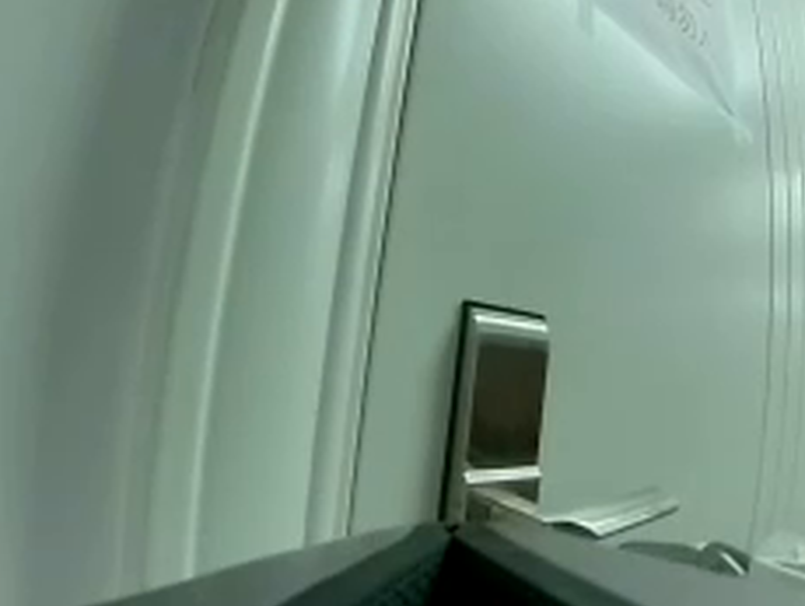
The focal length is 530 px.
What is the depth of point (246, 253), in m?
0.217
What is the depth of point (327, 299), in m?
0.252
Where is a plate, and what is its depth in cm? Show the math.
Position in the image: (502, 397)
Opposite edges: (490, 489), (510, 309)
Size in pixels = √((510 - 490)² + (489 - 309)²) = 181 px
Actual size ≈ 11.2 cm
Distance from the camera = focal length · actual size / size in pixels = 530 · 11.2 / 181 = 32.8 cm
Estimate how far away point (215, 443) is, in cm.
20.2
